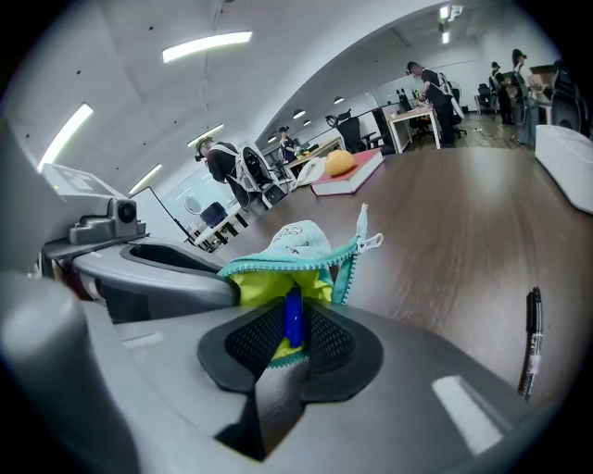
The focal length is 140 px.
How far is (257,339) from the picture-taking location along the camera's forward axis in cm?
6.9

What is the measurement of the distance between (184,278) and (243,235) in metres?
0.572

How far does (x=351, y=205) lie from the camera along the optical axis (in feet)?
1.116

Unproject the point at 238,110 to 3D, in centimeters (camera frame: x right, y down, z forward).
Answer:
(-194.2, -409.4, 364.3)

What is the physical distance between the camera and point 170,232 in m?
3.349

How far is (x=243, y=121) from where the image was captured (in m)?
3.970

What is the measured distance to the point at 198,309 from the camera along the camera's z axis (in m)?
0.060

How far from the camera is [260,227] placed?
0.567 meters

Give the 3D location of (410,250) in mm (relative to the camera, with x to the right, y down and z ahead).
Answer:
(161, 27, 163)

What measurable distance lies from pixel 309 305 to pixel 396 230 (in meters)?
0.200

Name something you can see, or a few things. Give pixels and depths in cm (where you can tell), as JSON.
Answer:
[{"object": "blue pen", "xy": [294, 317], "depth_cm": 9.9}, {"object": "black pen", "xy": [534, 340]}]

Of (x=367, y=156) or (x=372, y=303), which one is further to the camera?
(x=367, y=156)

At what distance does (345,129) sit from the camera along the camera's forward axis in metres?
1.887

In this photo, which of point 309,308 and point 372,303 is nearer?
point 309,308

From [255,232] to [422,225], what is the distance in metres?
0.520

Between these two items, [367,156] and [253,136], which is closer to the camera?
[367,156]

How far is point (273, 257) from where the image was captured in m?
0.085

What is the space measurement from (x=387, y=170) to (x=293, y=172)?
3.191m
